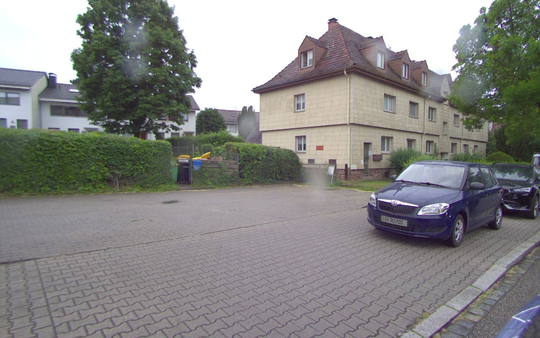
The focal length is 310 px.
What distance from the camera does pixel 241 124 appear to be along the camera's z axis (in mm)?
37189

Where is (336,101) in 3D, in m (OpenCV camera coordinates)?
(3.90, -3.83, 17.92)

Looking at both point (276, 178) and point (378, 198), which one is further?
point (276, 178)

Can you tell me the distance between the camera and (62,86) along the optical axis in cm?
4144

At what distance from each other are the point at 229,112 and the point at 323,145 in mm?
44062

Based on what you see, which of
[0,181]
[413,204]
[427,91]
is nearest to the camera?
[413,204]

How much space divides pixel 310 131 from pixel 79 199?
1353cm

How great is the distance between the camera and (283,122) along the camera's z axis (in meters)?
21.2

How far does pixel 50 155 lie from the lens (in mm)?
10418

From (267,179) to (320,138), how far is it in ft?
15.6

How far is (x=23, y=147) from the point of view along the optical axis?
32.4 feet

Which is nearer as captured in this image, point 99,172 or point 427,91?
point 99,172

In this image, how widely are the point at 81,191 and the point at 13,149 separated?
224cm

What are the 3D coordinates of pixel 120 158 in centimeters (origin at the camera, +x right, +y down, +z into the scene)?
(-569, -38, 1184)

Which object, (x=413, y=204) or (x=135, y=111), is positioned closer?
(x=413, y=204)

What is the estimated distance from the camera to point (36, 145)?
33.4 feet

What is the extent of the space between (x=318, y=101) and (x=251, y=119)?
1923cm

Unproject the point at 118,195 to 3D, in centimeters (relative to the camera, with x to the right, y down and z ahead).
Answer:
(-513, 88, 1054)

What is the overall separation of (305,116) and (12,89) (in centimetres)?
3272

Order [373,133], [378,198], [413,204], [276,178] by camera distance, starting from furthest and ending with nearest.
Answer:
[373,133]
[276,178]
[378,198]
[413,204]

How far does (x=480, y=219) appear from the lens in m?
5.78

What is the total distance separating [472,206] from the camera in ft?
18.2

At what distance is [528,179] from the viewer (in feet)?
28.2
